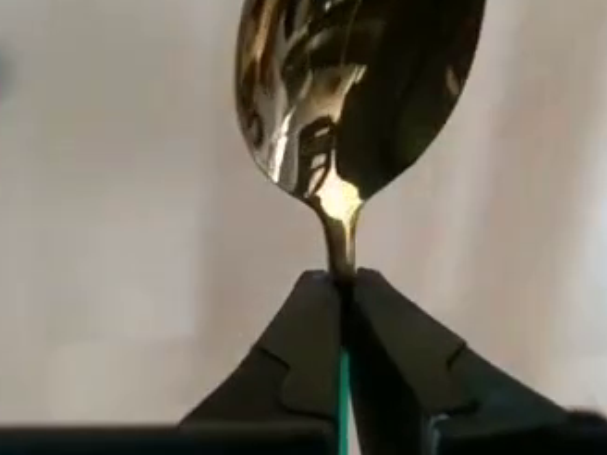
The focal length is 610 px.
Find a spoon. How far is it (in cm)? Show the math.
Location: (363, 10)
Endpoints: (241, 24), (457, 96)
Size in pixels = √((457 − 241)² + (96 − 24)²) = 228 px
Real size ≈ 3.7 cm
Depth = focal length × real size ÷ size in pixels = 610 × 3.7 ÷ 228 = 9.9 cm
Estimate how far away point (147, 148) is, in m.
0.174
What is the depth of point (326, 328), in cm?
8.0
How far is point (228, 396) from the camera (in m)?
0.063
